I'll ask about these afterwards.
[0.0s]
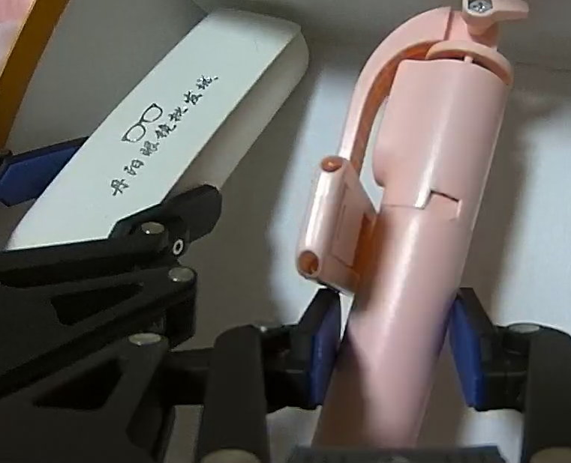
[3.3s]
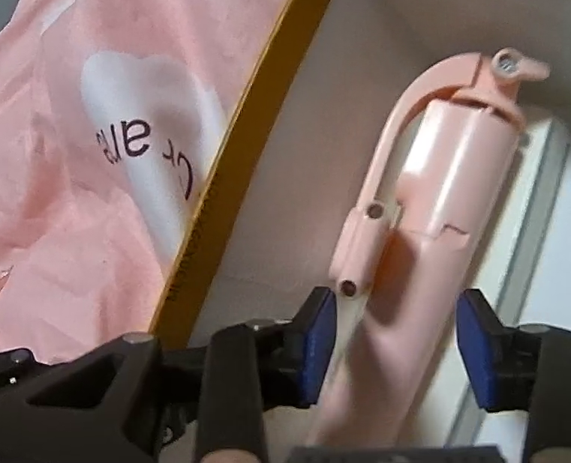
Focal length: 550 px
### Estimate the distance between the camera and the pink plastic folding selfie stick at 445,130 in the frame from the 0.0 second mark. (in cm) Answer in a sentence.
The camera is 12.8 centimetres from the pink plastic folding selfie stick at 445,130 in the frame from the 0.0 second mark.

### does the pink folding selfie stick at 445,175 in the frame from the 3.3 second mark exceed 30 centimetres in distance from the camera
No

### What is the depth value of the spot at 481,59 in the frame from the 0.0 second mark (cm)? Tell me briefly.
Approximately 13.2 centimetres.

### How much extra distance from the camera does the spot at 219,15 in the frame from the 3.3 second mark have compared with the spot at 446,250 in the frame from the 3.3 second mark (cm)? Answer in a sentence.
The gap is 8.0 centimetres.

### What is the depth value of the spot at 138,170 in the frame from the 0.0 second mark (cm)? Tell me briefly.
19.3 centimetres, roughly.

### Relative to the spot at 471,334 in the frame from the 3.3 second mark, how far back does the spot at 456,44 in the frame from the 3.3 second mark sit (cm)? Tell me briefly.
Looks like 8.0 centimetres.

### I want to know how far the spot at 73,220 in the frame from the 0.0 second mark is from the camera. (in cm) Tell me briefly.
18.0 centimetres, roughly.

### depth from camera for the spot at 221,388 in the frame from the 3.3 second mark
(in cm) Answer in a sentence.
I'd say 8.1 centimetres.

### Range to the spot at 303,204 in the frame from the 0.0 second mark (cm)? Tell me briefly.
Around 24.0 centimetres.

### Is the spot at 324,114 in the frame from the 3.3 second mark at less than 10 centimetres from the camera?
No

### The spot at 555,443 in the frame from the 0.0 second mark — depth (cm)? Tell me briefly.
Roughly 5.9 centimetres from the viewpoint.

